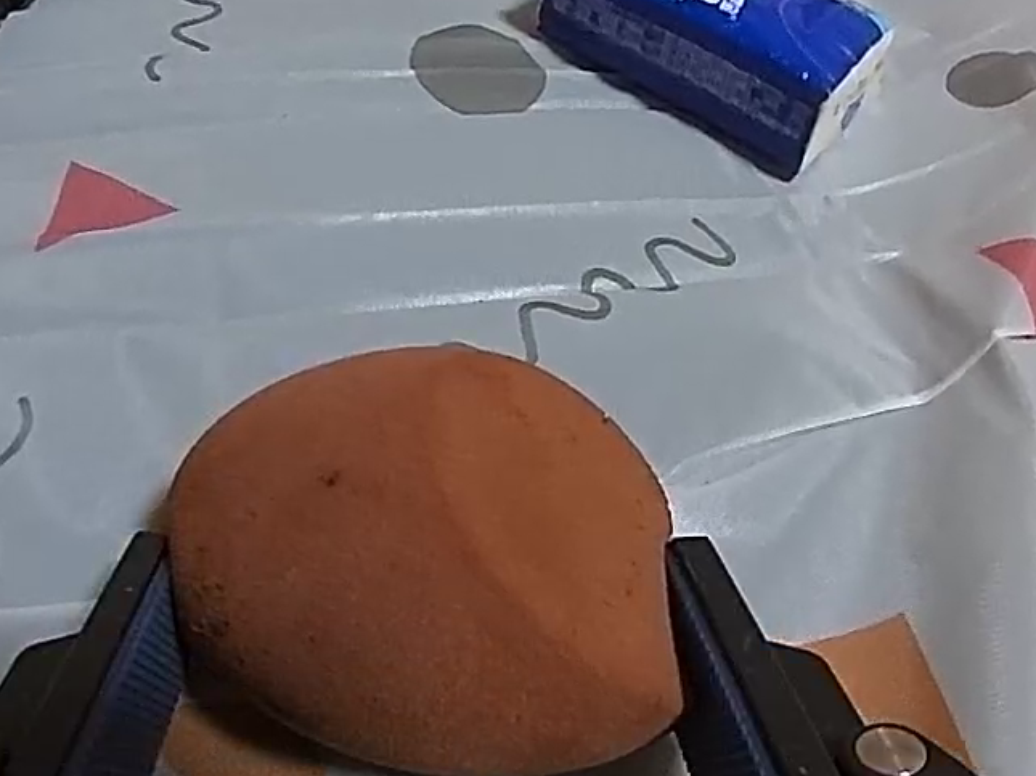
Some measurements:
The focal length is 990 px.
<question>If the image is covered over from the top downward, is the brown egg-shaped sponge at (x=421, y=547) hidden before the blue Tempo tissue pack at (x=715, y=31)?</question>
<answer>no</answer>
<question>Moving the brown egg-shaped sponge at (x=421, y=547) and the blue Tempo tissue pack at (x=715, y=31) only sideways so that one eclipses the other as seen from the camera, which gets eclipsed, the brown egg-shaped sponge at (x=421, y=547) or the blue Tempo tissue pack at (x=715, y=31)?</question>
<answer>the blue Tempo tissue pack</answer>
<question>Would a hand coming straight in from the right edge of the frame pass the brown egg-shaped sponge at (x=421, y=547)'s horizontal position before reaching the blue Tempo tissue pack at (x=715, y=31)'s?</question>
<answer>no</answer>
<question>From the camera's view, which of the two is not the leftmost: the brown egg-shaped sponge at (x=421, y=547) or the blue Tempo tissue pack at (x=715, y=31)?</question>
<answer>the blue Tempo tissue pack</answer>
